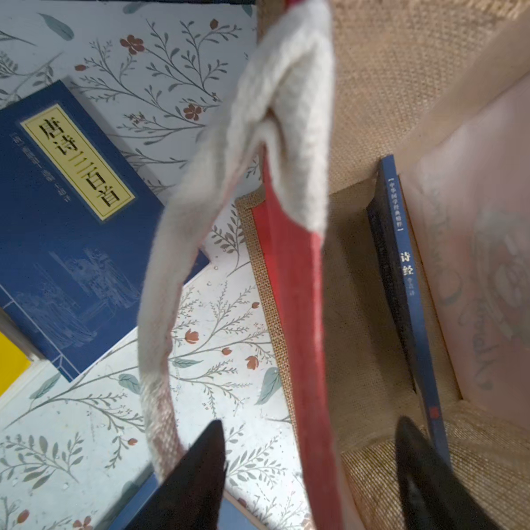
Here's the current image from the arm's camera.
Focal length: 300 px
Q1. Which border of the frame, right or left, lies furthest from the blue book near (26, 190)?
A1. right

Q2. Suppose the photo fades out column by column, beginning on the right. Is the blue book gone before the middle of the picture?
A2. no

